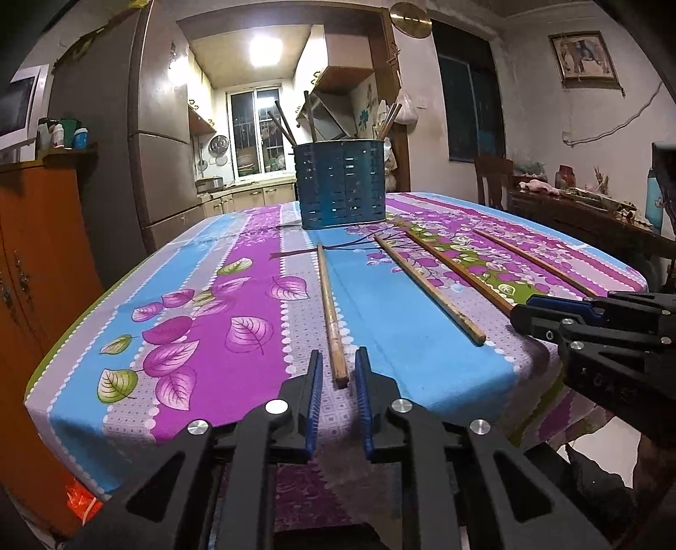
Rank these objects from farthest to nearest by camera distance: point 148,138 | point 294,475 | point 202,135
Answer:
point 202,135, point 148,138, point 294,475

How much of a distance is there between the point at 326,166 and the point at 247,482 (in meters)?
0.403

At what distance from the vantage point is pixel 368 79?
161.0 cm

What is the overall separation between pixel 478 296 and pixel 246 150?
375.9cm

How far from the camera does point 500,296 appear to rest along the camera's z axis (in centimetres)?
17.2

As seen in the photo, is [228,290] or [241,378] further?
[228,290]

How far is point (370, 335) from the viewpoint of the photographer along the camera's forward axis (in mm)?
157

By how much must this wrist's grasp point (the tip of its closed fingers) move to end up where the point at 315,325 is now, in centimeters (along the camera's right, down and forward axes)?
(-1.4, -1.0, 4.1)

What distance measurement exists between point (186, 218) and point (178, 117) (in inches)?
20.68

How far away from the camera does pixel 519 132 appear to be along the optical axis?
162.3 cm

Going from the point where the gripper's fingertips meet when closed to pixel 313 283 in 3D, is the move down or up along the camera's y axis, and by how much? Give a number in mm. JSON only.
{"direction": "up", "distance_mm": 39}

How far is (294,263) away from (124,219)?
2.789 ft

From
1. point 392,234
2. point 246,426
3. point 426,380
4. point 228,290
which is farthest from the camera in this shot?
point 392,234

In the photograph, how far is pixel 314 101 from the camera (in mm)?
2057

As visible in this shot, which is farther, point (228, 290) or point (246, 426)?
point (228, 290)

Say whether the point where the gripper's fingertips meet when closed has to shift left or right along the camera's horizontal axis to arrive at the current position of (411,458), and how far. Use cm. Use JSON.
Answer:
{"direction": "right", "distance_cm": 1.9}

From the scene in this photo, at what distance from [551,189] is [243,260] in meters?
1.463

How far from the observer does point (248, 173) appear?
323.8cm

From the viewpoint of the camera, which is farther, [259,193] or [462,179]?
[259,193]

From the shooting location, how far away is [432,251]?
0.902 feet

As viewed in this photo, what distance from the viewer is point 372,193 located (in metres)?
0.403

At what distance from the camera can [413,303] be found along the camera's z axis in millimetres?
185

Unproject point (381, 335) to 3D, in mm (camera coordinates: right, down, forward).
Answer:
(27, 28, 155)

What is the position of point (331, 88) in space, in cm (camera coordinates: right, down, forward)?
(-4.9, -181.4, 185.2)

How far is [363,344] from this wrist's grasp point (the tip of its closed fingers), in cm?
2.4

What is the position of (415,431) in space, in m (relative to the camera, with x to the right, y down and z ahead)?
(0.022, 0.040, 0.063)

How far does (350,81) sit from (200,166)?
7.487ft
